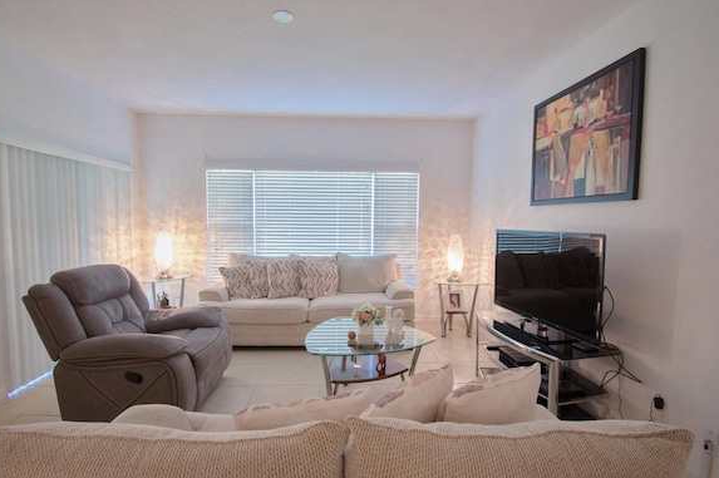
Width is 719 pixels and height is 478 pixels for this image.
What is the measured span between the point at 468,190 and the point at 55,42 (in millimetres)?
4260

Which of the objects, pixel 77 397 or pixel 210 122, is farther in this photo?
pixel 210 122

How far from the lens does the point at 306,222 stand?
4655mm

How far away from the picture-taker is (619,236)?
89.0 inches

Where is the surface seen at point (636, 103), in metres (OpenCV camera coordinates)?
(1.57, -0.77, 2.12)

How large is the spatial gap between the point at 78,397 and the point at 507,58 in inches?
148

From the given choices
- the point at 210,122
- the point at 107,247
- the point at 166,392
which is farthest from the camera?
the point at 210,122

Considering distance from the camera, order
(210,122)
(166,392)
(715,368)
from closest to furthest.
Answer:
(715,368)
(166,392)
(210,122)

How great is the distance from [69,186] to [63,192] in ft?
0.32

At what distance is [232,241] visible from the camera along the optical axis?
4.60m

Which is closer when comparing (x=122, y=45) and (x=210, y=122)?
(x=122, y=45)

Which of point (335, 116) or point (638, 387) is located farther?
point (335, 116)

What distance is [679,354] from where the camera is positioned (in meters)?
1.87

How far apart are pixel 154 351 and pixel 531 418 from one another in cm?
193

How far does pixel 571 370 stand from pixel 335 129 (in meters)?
3.51

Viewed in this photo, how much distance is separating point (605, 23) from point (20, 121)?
415 cm

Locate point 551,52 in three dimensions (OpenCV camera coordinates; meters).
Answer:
(1.43, -1.40, 2.79)

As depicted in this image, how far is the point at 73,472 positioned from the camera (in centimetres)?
72

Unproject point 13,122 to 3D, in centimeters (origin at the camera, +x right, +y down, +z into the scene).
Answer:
(-255, -86, 259)

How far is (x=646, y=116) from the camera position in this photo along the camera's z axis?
209 centimetres

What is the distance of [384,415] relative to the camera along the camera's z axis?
0.97 metres

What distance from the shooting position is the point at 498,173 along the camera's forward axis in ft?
12.9

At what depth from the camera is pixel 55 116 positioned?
3.01m
